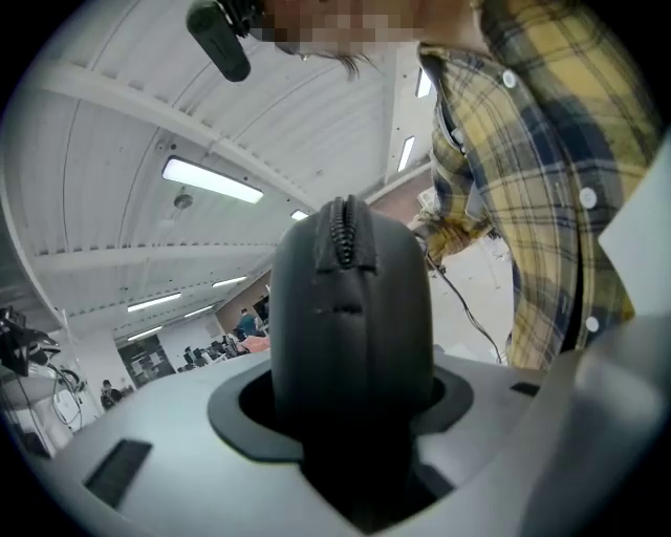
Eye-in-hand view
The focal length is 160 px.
the spot at pixel (469, 325) depth: 1.33 meters
